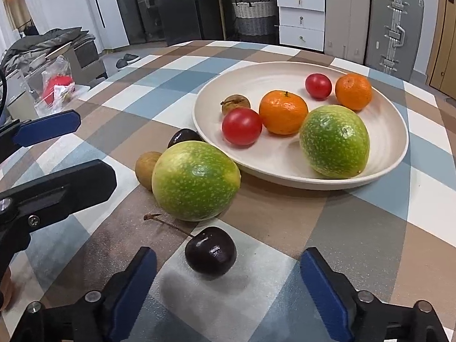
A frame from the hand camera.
Between the dark purple fruit at (x=209, y=253) and the brown round fruit at (x=146, y=163), which is further from where the shot was taken? Answer: brown round fruit
Please work out how wide the dark purple fruit at (x=209, y=253) is. Use inches. Roughly is fine. Just the number. Answer: 1
